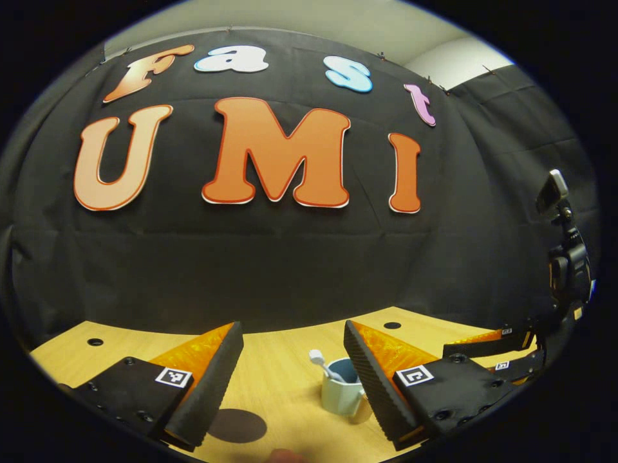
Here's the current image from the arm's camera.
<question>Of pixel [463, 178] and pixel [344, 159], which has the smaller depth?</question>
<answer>pixel [344, 159]</answer>
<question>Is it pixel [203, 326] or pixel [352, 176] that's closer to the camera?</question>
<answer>pixel [203, 326]</answer>
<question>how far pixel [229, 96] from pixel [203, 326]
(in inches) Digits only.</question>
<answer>26.6</answer>
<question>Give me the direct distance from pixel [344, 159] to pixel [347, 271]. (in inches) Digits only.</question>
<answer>13.9</answer>
